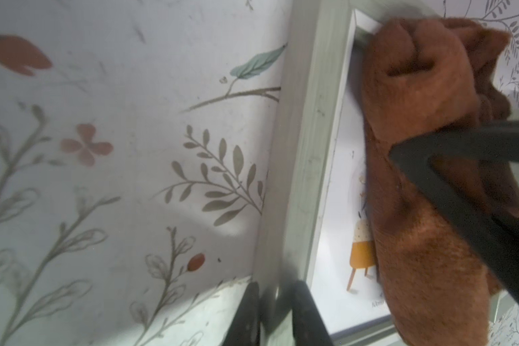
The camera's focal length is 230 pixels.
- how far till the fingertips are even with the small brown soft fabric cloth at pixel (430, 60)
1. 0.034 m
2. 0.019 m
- 1.
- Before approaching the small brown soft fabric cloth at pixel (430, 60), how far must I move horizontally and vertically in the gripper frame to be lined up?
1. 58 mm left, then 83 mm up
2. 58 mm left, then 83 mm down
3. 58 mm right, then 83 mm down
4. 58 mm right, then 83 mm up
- 4.
